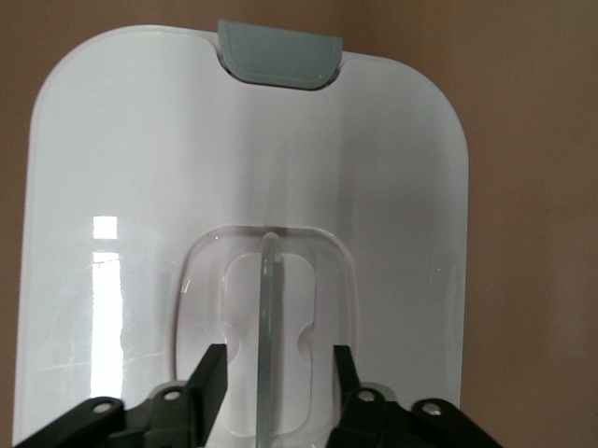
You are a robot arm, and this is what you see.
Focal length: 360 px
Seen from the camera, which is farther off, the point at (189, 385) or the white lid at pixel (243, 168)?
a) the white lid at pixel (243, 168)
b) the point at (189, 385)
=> a
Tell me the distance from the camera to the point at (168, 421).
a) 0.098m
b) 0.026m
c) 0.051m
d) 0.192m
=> a
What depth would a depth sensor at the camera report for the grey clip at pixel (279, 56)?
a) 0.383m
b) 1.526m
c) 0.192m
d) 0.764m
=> c
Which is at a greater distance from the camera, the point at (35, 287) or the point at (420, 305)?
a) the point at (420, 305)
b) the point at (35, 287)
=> a
